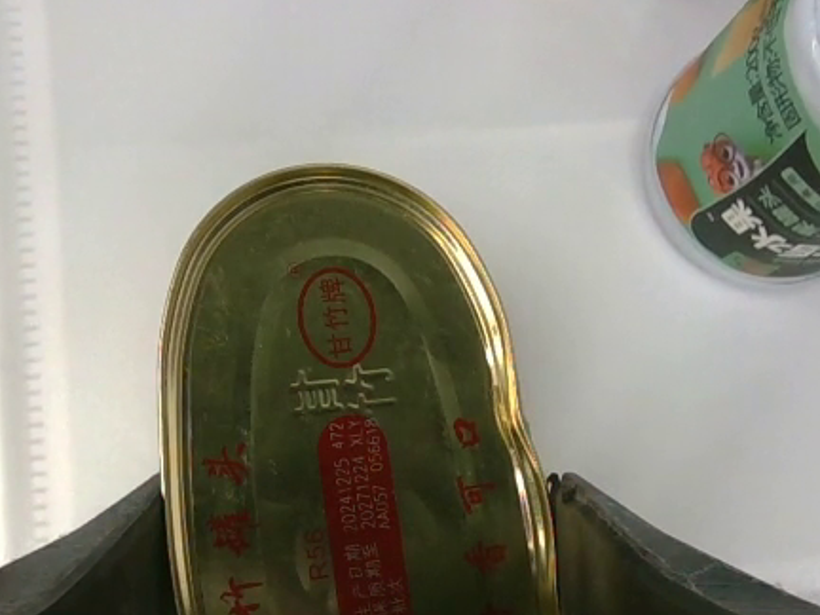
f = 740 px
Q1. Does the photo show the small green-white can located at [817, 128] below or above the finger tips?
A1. The small green-white can located at [817, 128] appears above the finger tips in the photo.

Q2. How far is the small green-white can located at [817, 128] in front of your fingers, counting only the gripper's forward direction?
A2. 47 mm in the pointing direction.

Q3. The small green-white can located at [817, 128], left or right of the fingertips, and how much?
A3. Should be 84 mm to the right.

